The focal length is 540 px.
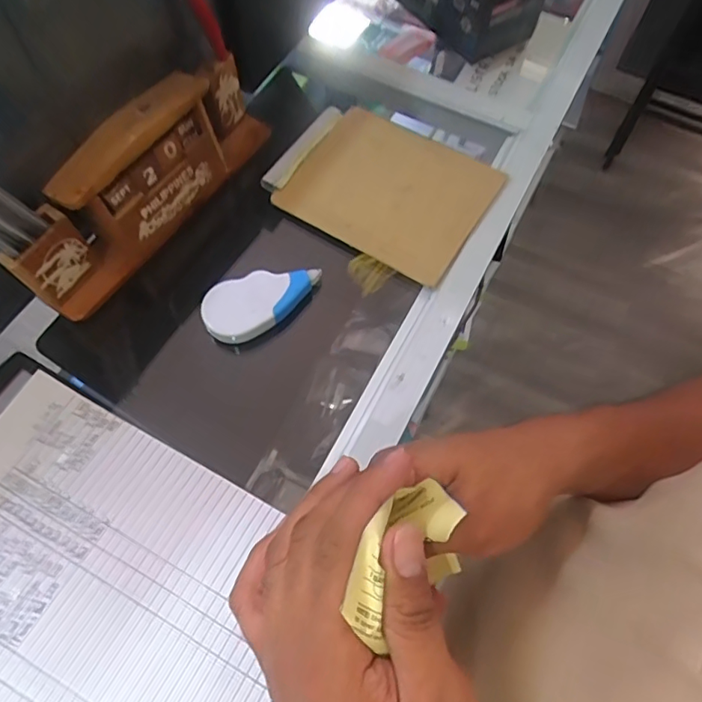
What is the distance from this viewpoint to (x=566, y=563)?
0.934 ft

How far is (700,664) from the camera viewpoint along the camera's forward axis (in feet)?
0.591

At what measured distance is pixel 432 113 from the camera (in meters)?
0.536

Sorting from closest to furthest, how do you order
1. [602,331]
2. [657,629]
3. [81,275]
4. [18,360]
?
[657,629] < [81,275] < [18,360] < [602,331]

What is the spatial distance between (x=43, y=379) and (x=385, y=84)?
404 millimetres

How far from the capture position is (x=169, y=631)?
0.304 m

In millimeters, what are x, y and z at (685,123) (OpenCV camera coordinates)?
(1101, -748, 1785)

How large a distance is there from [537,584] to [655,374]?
1473 millimetres

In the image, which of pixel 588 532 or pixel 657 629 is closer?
pixel 657 629

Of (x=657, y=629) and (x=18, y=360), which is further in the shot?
(x=18, y=360)

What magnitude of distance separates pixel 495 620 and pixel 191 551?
178mm

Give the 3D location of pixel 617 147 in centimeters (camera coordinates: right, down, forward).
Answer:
(88.9, -67.9, 180.5)

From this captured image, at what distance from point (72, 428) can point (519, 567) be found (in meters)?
0.290

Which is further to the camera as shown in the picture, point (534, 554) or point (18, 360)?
point (18, 360)

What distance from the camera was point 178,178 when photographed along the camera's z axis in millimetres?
412

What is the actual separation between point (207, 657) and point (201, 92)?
0.375 m

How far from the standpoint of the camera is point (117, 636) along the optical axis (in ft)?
0.992

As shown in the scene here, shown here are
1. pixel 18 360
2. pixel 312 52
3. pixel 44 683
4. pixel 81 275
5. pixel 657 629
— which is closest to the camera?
pixel 657 629

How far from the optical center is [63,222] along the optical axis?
1.180ft

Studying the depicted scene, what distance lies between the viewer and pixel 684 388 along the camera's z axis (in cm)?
36.7

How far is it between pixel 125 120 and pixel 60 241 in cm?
9.5

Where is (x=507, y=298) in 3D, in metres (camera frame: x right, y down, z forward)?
(0.462, -0.155, 1.596)

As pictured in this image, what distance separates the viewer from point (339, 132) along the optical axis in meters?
0.481
